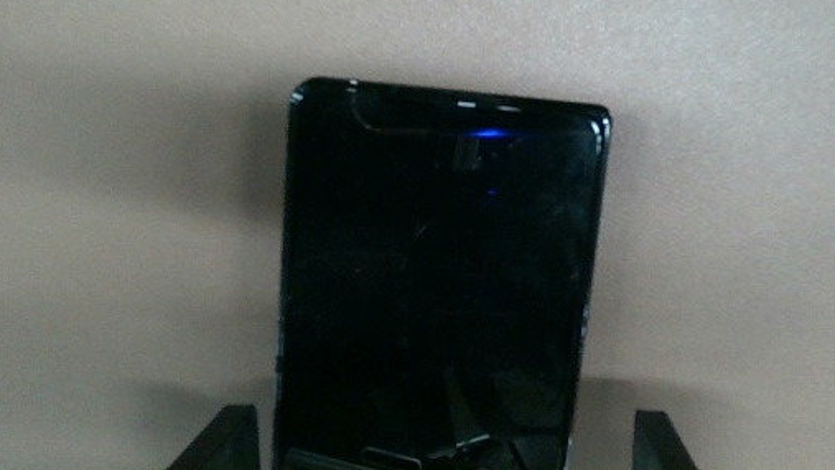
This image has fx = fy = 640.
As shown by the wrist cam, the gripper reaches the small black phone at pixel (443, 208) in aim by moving up.
